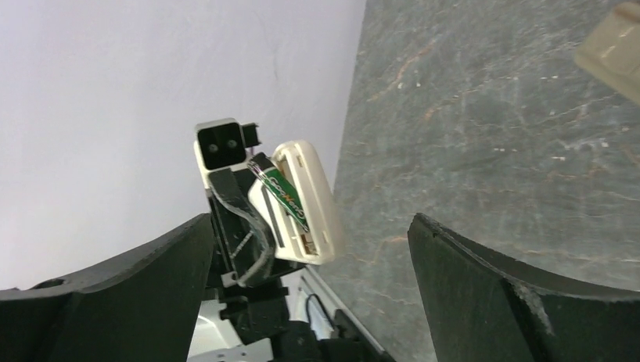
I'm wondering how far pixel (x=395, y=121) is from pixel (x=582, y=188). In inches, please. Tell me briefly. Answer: The Euclidean distance from pixel (x=582, y=188) to pixel (x=395, y=121) measures 11.5 in.
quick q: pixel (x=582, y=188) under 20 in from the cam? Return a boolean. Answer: True
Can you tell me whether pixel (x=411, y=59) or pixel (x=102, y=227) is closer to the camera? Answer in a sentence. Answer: Measured from the camera, the closer of pixel (x=411, y=59) and pixel (x=102, y=227) is pixel (x=411, y=59).
